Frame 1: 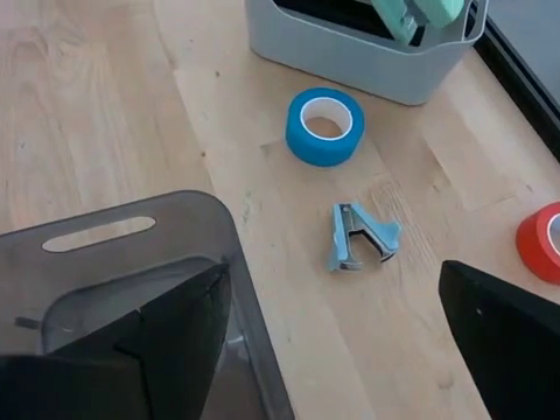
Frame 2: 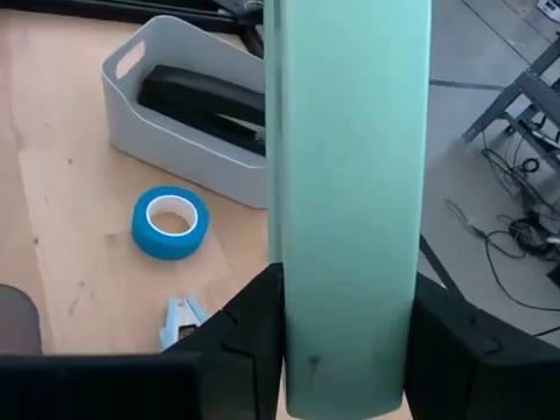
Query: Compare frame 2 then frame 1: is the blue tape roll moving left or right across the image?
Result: Right
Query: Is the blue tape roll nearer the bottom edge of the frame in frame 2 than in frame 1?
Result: Yes
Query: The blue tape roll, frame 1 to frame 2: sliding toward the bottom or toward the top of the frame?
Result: Toward the bottom
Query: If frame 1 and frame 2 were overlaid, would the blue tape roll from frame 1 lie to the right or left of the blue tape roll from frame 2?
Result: Right
